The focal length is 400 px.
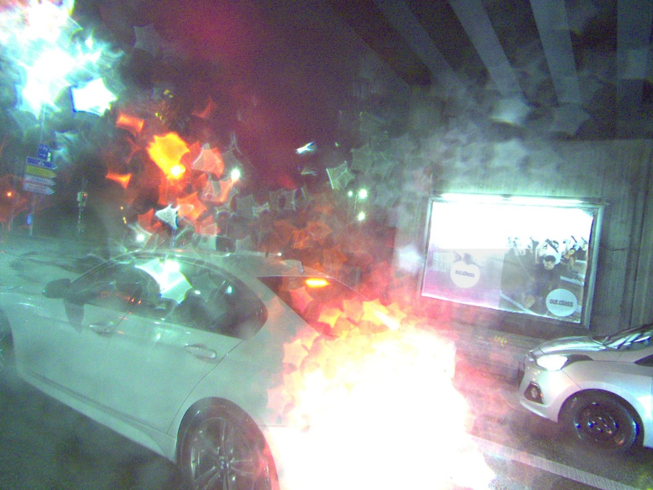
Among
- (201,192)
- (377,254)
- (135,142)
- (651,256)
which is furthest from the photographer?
(135,142)

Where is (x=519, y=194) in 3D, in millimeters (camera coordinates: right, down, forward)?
(4734, -1178, 10187)

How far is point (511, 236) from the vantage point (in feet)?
33.1

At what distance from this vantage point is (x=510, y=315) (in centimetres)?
993

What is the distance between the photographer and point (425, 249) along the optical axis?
1091 cm

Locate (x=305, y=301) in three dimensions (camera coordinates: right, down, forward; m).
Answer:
(-0.16, 0.41, 2.99)

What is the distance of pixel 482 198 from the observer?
1052cm

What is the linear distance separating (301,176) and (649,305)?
22.6 m

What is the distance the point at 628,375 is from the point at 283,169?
92.2 feet

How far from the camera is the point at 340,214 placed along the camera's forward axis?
37.8m

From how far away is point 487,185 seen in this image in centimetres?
1052

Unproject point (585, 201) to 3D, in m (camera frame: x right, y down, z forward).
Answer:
(5.57, -0.90, 8.99)

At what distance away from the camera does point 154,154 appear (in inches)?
2468

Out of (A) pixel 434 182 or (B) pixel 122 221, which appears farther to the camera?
(B) pixel 122 221

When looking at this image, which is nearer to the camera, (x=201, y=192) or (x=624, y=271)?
(x=624, y=271)

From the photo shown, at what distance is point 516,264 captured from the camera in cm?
998

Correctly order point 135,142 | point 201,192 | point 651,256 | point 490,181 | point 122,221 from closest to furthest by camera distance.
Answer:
point 651,256 < point 490,181 < point 201,192 < point 122,221 < point 135,142

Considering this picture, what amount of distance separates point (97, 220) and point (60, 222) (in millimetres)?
5732

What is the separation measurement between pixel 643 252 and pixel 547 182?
2.41 meters

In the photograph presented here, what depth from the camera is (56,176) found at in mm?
24606

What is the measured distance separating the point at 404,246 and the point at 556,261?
12.0 ft

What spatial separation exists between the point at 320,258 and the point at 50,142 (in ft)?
63.5

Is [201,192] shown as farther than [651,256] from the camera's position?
Yes
